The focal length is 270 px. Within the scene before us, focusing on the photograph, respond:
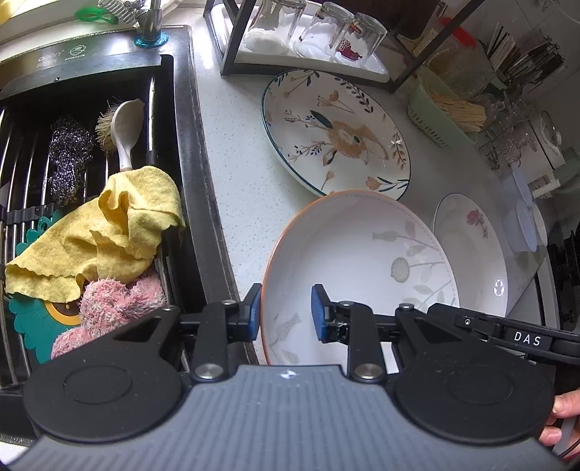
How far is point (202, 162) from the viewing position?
0.734 ft

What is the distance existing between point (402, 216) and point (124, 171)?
272mm

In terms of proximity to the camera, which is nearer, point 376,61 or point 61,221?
point 61,221

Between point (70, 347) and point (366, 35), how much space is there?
1.666 feet

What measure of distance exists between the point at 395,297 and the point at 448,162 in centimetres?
30.5

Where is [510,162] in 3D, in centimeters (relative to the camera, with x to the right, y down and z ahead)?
(52.7, -15.8, 47.6)

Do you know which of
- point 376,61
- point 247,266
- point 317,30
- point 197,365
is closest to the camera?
point 197,365

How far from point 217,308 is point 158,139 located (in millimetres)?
204

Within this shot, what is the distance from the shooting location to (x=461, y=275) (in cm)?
30.3

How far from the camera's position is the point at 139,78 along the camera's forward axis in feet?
0.782

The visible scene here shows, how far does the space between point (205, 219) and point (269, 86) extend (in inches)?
5.65

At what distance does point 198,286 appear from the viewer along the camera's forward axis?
7.64 inches

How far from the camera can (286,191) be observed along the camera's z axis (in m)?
0.247

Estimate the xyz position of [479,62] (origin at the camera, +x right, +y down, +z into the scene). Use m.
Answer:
(0.390, -0.341, 0.377)

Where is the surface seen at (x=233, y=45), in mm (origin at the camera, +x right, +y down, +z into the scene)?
(-58, -186, 229)

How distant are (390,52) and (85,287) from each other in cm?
66.4

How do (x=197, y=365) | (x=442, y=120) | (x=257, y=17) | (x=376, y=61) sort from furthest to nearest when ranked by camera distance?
(x=376, y=61) → (x=442, y=120) → (x=257, y=17) → (x=197, y=365)

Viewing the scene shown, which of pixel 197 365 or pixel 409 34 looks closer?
pixel 197 365

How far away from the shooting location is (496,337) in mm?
138

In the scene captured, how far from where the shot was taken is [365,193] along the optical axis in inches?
7.75

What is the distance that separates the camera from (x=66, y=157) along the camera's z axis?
21.4 cm

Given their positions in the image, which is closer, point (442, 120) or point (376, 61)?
point (442, 120)

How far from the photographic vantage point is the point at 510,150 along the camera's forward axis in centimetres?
42.7
